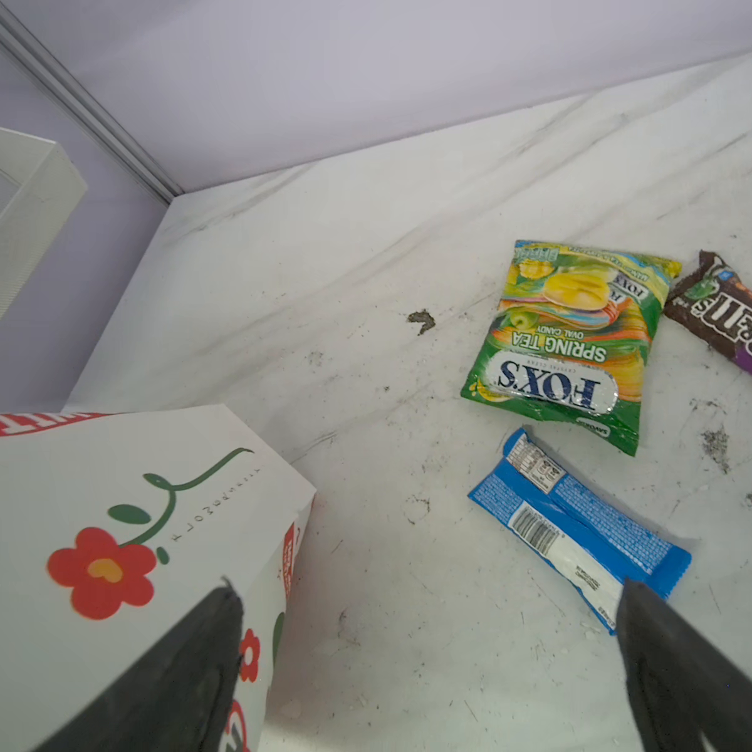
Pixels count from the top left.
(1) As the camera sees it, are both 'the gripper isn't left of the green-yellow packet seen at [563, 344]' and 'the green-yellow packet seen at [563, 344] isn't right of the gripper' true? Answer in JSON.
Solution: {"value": "no"}
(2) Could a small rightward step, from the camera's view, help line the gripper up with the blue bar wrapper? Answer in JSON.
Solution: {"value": "yes"}
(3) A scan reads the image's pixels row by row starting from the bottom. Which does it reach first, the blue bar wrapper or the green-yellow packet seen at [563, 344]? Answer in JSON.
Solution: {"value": "the blue bar wrapper"}
